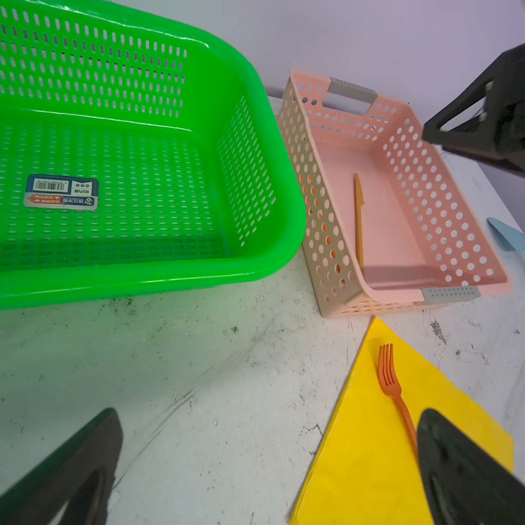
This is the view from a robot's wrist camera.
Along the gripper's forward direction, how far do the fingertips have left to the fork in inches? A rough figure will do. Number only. 6
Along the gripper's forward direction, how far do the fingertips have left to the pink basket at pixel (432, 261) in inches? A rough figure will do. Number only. 12
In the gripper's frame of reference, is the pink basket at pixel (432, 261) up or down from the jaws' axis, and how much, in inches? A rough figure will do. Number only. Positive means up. -4
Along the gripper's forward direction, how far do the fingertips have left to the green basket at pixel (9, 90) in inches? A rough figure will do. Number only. 10
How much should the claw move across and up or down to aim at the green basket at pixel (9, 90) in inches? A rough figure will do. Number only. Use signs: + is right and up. (-9, 4)
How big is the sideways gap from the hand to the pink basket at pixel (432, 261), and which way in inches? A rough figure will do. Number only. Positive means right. 9
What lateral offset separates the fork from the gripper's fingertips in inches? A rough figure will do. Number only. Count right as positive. 5
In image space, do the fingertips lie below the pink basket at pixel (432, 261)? yes
